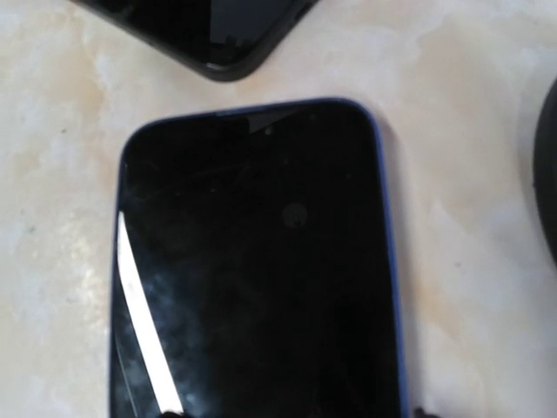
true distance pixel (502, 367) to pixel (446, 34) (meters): 0.10
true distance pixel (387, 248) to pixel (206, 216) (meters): 0.05
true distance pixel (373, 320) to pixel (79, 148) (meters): 0.10
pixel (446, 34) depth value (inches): 5
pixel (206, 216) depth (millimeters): 111
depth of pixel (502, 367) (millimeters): 98
